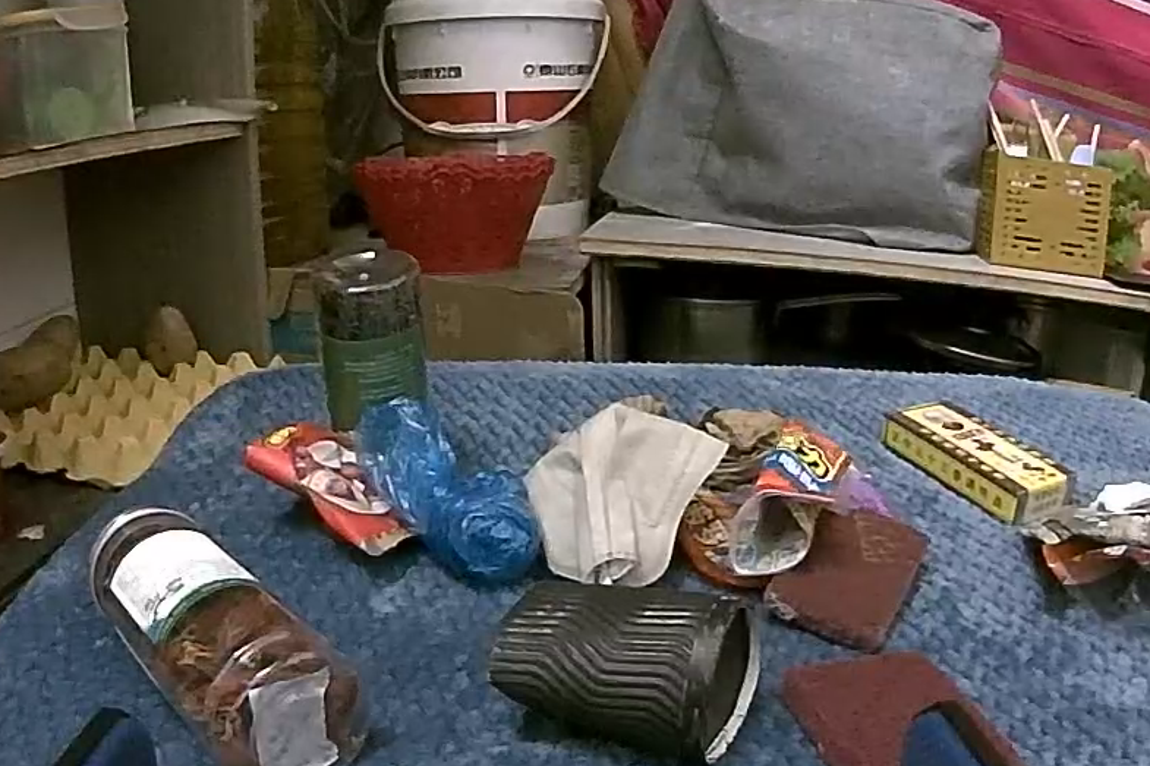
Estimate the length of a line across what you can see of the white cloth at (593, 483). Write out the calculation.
True span ≈ 7.5 cm
Edges: (539, 457), (678, 526)
Span in the image = √((678 - 539)² + (526 - 457)²) = 155 px
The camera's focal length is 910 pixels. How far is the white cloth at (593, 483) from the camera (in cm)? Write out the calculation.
Depth = focal length · true span / span in the image = 910 · 7.5 / 155 = 44.0 cm
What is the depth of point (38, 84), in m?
0.638
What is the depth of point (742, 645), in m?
0.311
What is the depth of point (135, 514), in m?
0.362
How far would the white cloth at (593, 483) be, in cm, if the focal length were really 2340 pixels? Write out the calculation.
Depth = focal length · true span / span in the image = 2340 · 7.5 / 155 = 113.2 cm
